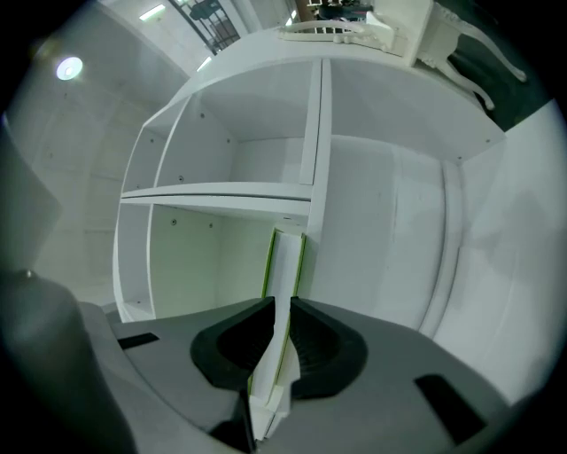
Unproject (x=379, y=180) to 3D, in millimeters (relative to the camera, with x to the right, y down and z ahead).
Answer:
(279, -136, 327)

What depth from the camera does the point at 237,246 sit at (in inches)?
16.17

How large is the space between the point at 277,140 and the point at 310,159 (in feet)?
1.10

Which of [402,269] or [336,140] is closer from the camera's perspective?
[402,269]

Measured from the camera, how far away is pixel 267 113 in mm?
290

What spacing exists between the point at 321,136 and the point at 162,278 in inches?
16.03

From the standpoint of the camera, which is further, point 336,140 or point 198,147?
point 336,140

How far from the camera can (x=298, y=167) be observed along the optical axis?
375 mm

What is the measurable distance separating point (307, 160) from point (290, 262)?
10.9 centimetres

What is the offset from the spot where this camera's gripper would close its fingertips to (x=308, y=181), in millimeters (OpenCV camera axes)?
(34, -102, 29)

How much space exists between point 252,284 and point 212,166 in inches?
14.77

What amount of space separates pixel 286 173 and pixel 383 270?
397 millimetres

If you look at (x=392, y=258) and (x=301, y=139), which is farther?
(x=301, y=139)

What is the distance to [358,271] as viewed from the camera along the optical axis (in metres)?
0.33

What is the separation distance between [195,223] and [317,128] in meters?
0.35

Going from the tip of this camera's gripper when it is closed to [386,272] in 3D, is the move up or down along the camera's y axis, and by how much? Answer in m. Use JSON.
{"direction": "down", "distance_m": 0.075}

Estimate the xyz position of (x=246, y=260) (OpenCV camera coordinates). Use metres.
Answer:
(-0.113, 0.103, 0.402)

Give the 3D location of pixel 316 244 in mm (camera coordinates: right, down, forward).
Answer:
(34, 17, 131)

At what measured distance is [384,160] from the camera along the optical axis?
0.32m

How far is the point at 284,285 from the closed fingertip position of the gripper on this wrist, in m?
0.02

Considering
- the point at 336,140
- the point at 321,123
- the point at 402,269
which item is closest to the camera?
the point at 321,123

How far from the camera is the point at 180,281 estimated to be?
286 millimetres

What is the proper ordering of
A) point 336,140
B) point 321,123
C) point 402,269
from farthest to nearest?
point 336,140 → point 402,269 → point 321,123

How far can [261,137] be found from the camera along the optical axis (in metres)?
0.40

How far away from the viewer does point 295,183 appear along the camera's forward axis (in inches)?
14.74

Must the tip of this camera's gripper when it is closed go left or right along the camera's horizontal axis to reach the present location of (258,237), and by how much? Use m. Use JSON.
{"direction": "left", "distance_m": 0.068}

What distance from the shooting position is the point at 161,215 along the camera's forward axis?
0.23 meters
